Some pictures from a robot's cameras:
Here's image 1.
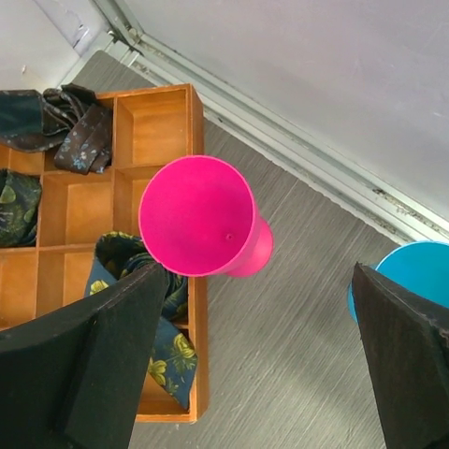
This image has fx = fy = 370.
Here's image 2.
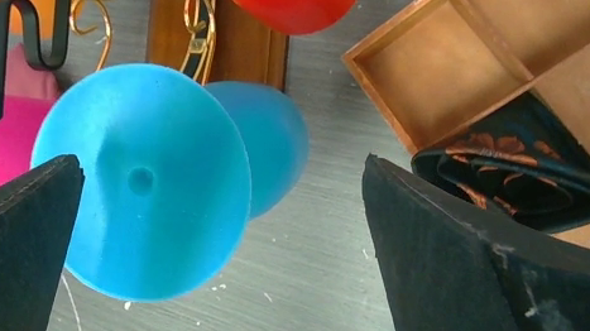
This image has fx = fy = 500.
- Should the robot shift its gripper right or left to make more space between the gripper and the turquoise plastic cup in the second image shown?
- right
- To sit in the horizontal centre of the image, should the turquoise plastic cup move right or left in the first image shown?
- left
